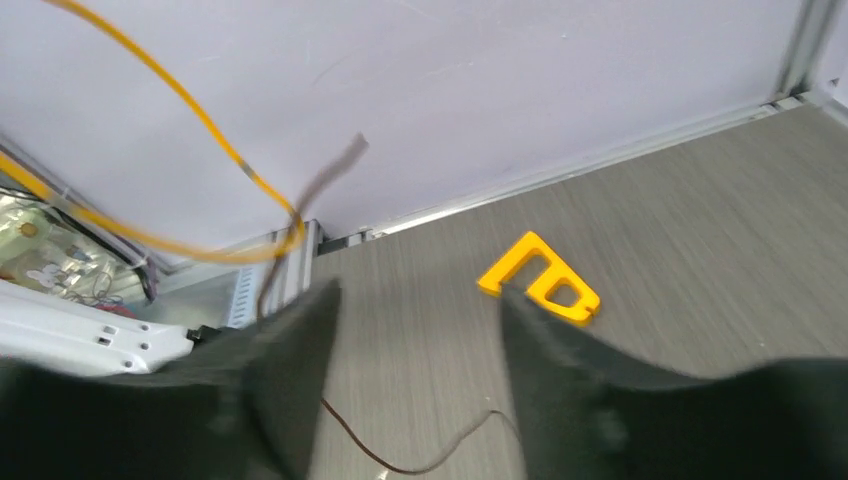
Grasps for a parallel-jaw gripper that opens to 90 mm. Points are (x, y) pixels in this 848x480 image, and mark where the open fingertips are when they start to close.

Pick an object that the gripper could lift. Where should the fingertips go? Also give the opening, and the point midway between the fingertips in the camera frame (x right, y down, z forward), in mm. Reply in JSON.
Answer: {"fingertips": [[534, 300], [571, 260]], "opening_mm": 67, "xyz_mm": [146, 44, 497]}

